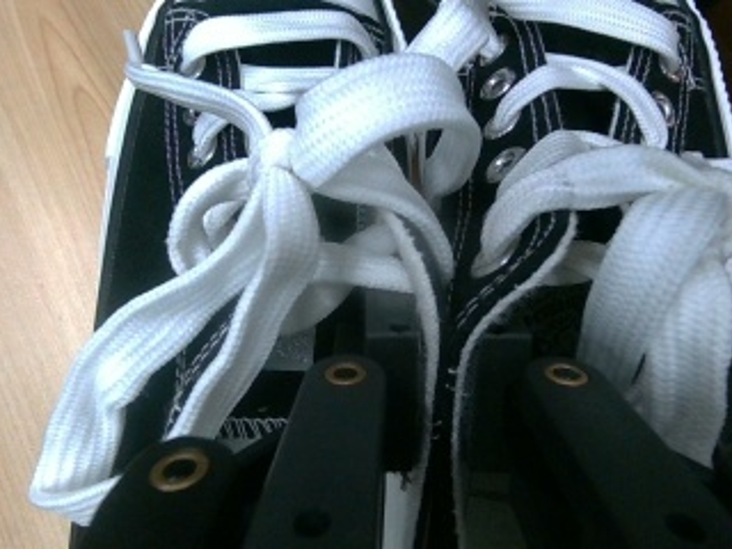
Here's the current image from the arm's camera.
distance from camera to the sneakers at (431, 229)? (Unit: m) Approximately 0.093 metres.
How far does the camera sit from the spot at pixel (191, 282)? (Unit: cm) Maybe 8.7 centimetres.
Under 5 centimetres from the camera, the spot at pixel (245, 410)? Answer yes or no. no
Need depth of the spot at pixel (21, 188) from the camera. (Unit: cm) Looks like 23.3 centimetres.
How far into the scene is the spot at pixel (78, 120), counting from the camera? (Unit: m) 0.246 metres or so.
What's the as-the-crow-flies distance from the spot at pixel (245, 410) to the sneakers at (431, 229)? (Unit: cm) roughly 5.5 centimetres
